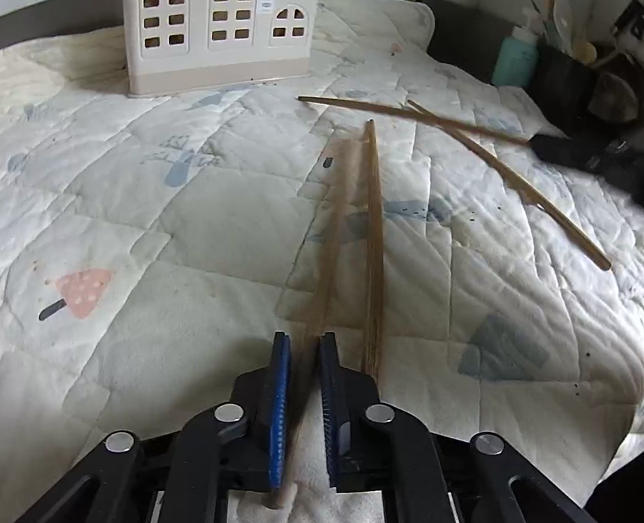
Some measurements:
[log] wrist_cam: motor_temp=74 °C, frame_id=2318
<question>Okay, how far behind the surface at [69, 401] does the surface at [354, 208] sit? Answer in a sentence.</question>
<answer>In this image, the surface at [354, 208] is behind the surface at [69, 401] by roughly 9.6 centimetres.</answer>
<question>For this image, is the long curved chopstick at pixel [506, 175] less than 10 centimetres away from the camera? Return a boolean.</question>
<answer>false</answer>
<question>Which is further into the scene, the white utensil holder at pixel [219, 27] or the quilt at pixel [14, 238]? Answer in a sentence.</question>
<answer>Between the white utensil holder at pixel [219, 27] and the quilt at pixel [14, 238], the one lying at greater depth is the white utensil holder.</answer>
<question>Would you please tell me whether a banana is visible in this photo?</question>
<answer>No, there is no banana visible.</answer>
<question>how far away is the surface at [111, 124] from the camera in this shot
Tell me briefly.</question>
<answer>The surface at [111, 124] is at a depth of 23.2 centimetres.</answer>
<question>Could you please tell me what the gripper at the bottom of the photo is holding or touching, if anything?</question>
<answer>A thin wooden stick, apparently touching the left jaw</answer>
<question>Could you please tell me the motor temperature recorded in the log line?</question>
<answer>74 °C</answer>
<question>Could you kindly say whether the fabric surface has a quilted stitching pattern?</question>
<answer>Yes, the fabric has quilted stitching.</answer>
